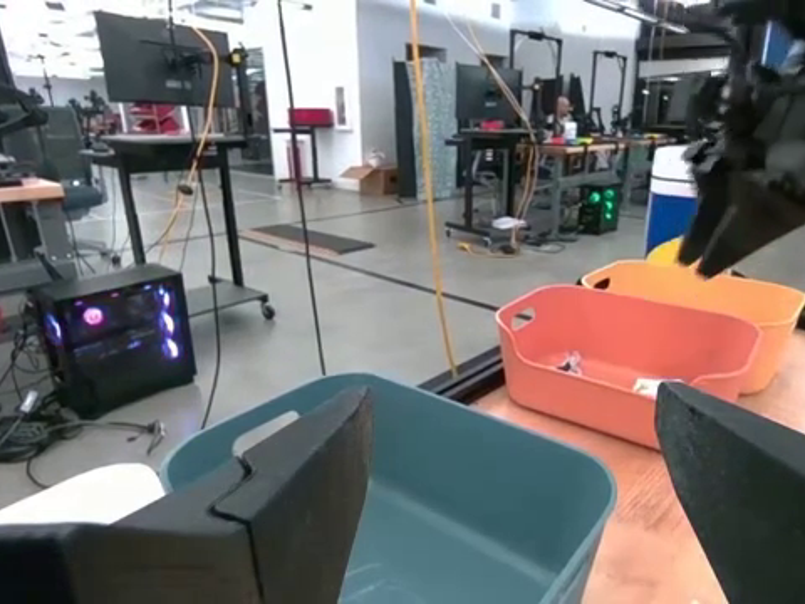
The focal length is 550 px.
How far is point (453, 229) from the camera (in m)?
4.155
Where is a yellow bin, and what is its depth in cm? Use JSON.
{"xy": [755, 301], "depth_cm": 56.9}
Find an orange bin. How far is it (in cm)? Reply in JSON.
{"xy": [641, 338], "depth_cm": 53.0}
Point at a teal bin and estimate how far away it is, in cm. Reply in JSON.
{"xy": [487, 509], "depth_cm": 31.6}
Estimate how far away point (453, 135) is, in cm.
395.9
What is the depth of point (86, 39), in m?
3.275
